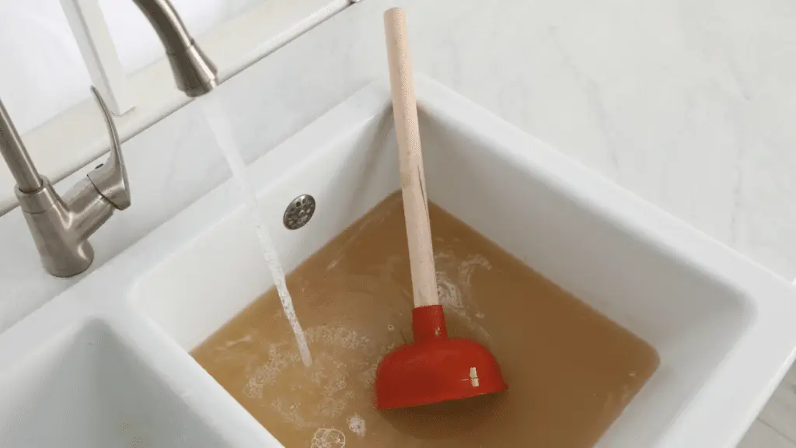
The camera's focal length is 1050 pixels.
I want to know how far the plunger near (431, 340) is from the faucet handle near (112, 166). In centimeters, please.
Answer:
36.6 centimeters
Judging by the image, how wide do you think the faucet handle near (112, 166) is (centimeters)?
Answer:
3.5 centimeters
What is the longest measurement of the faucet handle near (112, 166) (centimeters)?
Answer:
11.9 centimeters
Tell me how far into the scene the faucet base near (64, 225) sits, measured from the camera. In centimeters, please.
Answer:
99.5 centimeters
